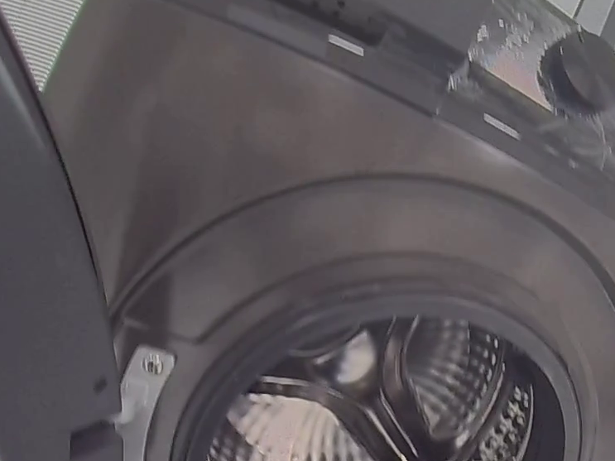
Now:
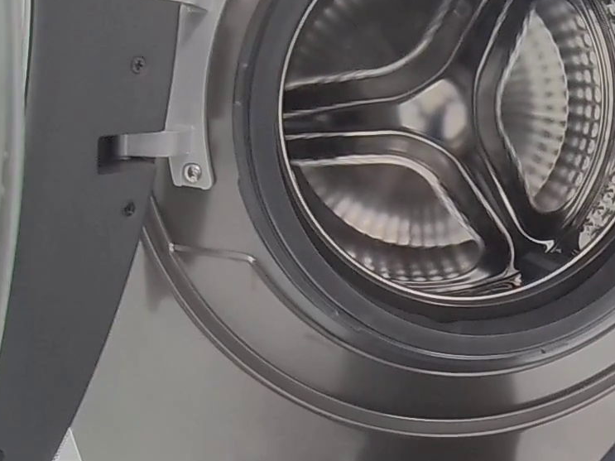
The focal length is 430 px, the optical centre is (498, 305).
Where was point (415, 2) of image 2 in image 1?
hidden
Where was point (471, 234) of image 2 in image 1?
out of view
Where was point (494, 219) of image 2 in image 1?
[395, 450]
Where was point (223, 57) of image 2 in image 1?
[158, 441]
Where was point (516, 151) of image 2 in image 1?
[417, 384]
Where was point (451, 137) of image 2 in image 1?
[358, 383]
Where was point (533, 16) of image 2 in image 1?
hidden
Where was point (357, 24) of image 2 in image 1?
hidden
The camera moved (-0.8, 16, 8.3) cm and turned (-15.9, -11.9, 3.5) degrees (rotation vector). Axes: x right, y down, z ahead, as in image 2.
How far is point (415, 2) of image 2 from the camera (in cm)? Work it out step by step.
Same point in image 1: hidden, so can't triangulate
Depth by eye ≈ 44.3 cm
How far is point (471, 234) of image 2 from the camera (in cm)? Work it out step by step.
Same point in image 1: out of view, so can't triangulate
Depth by eye ≈ 58.9 cm
